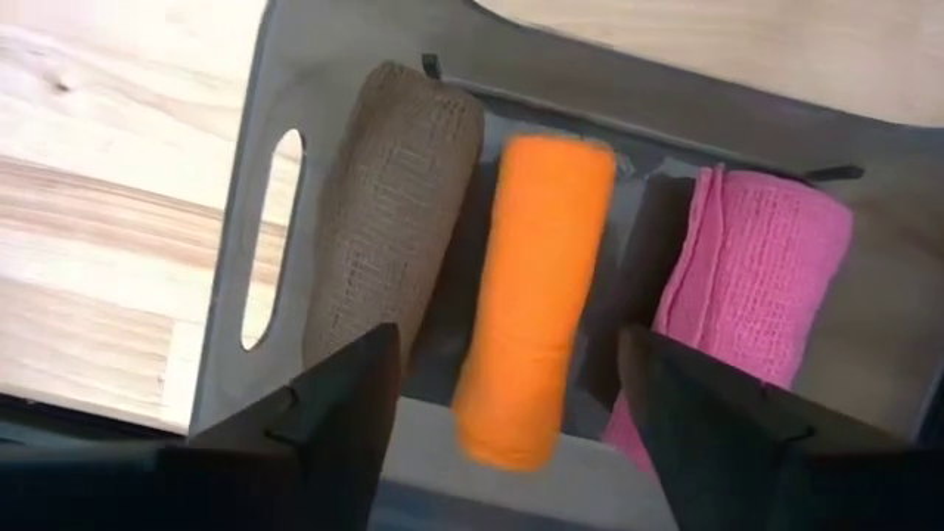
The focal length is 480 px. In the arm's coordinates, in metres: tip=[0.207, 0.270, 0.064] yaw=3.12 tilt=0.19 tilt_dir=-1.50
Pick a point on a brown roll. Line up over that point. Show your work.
Brown roll: pixel (393, 207)
Going straight down, the gripper lands at: (515, 337)
Offset right in the picture ~ -0.034 m
Offset up in the picture ~ 0.029 m
Picture right, in the arm's axes = (cos(yaw), sin(yaw)) = (cos(3.12), sin(3.12)) = (-1.000, 0.022)
Picture up, in the arm's axes = (-sin(yaw), cos(yaw)) = (-0.022, -1.000)
Move = offset right * picture right + offset up * picture up = -0.034 * (-1.000, 0.022) + 0.029 * (-0.022, -1.000) = (0.033, -0.030) m
Target = tip + move = (0.207, 0.270) + (0.033, -0.030) = (0.240, 0.240) m
Distance to move = sqrt(0.033**2 + (-0.030)**2) = 0.045 m
Lined up before moving (within 0.02 m)? 0.045 >= 0.02, so no
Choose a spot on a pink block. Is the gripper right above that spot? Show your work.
Pink block: pixel (752, 282)
Going straight down, the gripper lands at: (515, 337)
Offset right in the picture ~ 0.070 m
Offset up in the picture ~ 0.009 m
Picture right, in the arm's axes = (cos(yaw), sin(yaw)) = (cos(3.12), sin(3.12)) = (-1.000, 0.022)
Picture up, in the arm's axes = (-sin(yaw), cos(yaw)) = (-0.022, -1.000)
Move = offset right * picture right + offset up * picture up = 0.070 * (-1.000, 0.022) + 0.009 * (-0.022, -1.000) = (-0.070, -0.007) m
Target = tip + move = (0.207, 0.270) + (-0.070, -0.007) = (0.137, 0.263) m
Distance to move = sqrt((-0.070)**2 + (-0.007)**2) = 0.070 m
Lined up (within 0.02 m)? 0.070 >= 0.02, so no
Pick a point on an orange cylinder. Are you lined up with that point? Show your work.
Orange cylinder: pixel (537, 288)
Going straight down, the gripper lands at: (515, 337)
Offset right in the picture ~ 0.005 m
Offset up in the picture ~ 0.012 m
Picture right, in the arm's axes = (cos(yaw), sin(yaw)) = (cos(3.12), sin(3.12)) = (-1.000, 0.022)
Picture up, in the arm's axes = (-sin(yaw), cos(yaw)) = (-0.022, -1.000)
Move = offset right * picture right + offset up * picture up = 0.005 * (-1.000, 0.022) + 0.012 * (-0.022, -1.000) = (-0.005, -0.012) m
Target = tip + move = (0.207, 0.270) + (-0.005, -0.012) = (0.202, 0.258) m
Distance to move = sqrt((-0.005)**2 + (-0.012)**2) = 0.013 m
Lined up (within 0.02 m)? 0.013 < 0.02, so yes
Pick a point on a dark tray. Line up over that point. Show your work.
Dark tray: pixel (295, 89)
Going straight down, the gripper lands at: (515, 337)
Offset right in the picture ~ -0.076 m
Offset up in the picture ~ 0.068 m
Picture right, in the arm's axes = (cos(yaw), sin(yaw)) = (cos(3.12), sin(3.12)) = (-1.000, 0.022)
Picture up, in the arm's axes = (-sin(yaw), cos(yaw)) = (-0.022, -1.000)
Move = offset right * picture right + offset up * picture up = -0.076 * (-1.000, 0.022) + 0.068 * (-0.022, -1.000) = (0.075, -0.070) m
Target = tip + move = (0.207, 0.270) + (0.075, -0.070) = (0.282, 0.200) m
Distance to move = sqrt(0.075**2 + (-0.070)**2) = 0.103 m
Lined up before moving (within 0.02 m)? 0.103 >= 0.02, so no
